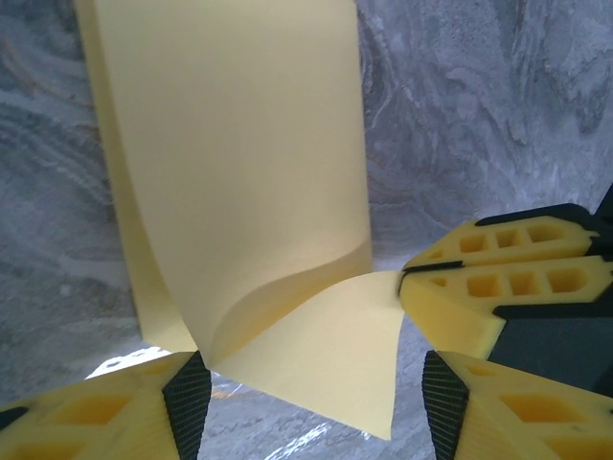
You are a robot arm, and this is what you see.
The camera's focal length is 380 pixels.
| lens-to-spot at (x=32, y=173) distance | 3.3 inches |
| distance to the spot at (x=420, y=310) minus distance to the spot at (x=36, y=415) | 3.0 inches |
| direct distance the spot at (x=497, y=148)–the spot at (x=420, y=310) | 6.1 inches |
